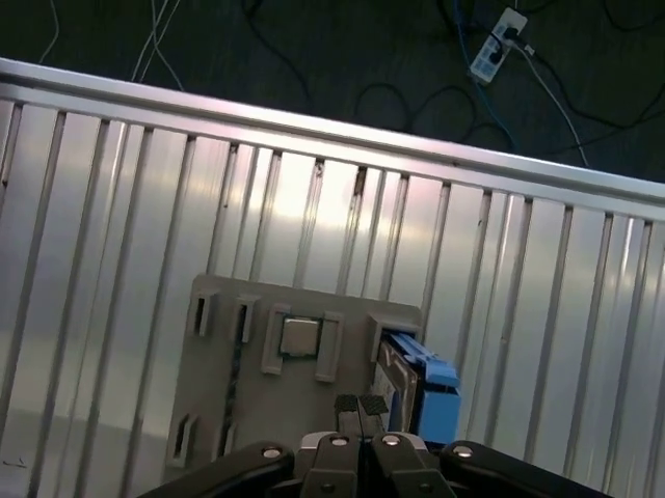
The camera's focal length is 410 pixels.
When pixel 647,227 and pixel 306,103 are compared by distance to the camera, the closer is pixel 647,227.
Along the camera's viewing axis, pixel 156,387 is 36.9 cm out.
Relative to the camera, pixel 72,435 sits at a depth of 36.5 cm.
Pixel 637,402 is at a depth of 38.5 cm.
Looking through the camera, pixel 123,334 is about 36.9 cm away.
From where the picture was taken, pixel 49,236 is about 36.9 cm away.
